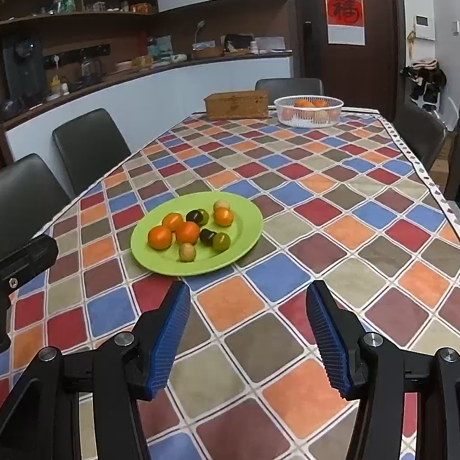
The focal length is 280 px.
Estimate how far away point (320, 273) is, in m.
0.360
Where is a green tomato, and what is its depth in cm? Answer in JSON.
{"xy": [220, 242], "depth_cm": 39.7}
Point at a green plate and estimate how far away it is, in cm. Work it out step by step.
Pixel: (247, 225)
Edge pixels: (131, 249), (262, 218)
Size in the image = √((262 - 131)² + (249 - 218)²) = 135 px
Physical size ≈ 21.9 cm
Distance from the camera = focal length × physical size / size in the image = 280 × 21.9 / 135 = 45.4 cm
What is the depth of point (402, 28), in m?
1.621
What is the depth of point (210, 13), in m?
1.889
